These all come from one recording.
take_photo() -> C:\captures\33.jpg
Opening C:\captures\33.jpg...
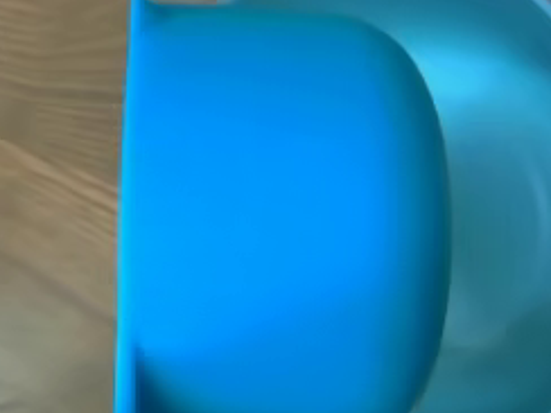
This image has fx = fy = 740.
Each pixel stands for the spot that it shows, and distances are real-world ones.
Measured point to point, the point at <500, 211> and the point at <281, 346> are 19 cm apart.
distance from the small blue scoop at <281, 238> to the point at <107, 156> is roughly 35 cm
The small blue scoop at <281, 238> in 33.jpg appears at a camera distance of 9 cm.
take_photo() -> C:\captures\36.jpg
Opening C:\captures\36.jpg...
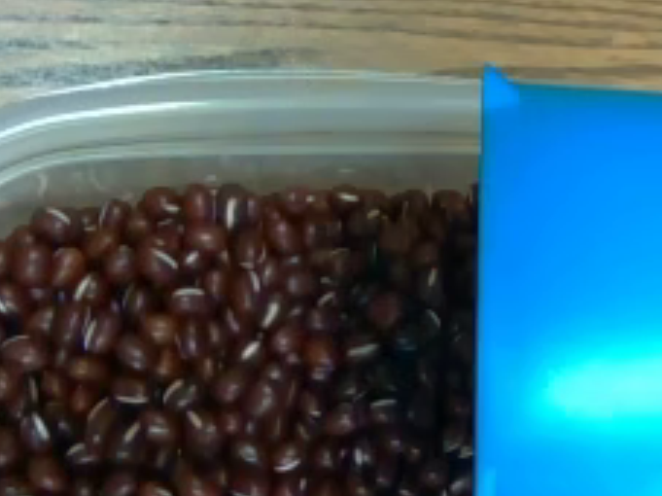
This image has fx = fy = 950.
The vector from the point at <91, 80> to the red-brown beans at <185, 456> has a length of 9 cm.
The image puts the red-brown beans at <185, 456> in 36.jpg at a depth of 17 cm.
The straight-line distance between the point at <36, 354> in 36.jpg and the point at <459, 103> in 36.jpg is 8 cm.
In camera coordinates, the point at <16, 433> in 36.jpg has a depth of 16 cm.
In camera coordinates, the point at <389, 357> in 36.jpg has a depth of 18 cm.
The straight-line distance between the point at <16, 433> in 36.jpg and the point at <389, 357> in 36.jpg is 6 cm.
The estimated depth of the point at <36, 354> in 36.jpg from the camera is 16 cm.
